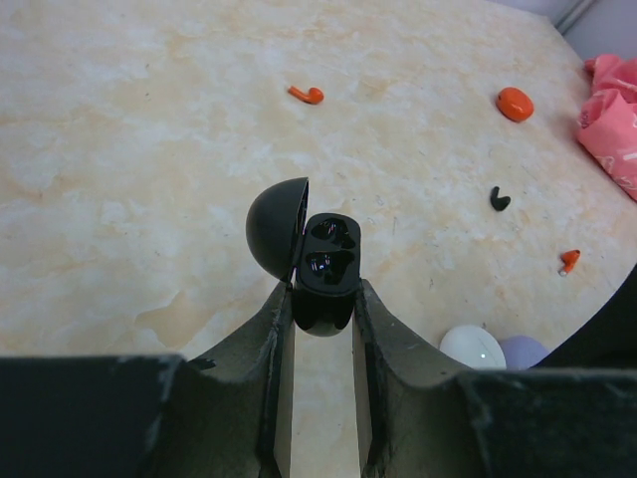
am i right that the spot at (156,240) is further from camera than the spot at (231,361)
Yes.

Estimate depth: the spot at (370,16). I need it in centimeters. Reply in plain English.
Around 48.7 centimetres.

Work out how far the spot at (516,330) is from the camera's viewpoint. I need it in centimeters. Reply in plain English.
Maybe 31.9 centimetres.

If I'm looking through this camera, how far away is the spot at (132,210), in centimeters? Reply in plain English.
Estimated at 24.4 centimetres.

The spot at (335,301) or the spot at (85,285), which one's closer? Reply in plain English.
The spot at (335,301) is nearer.

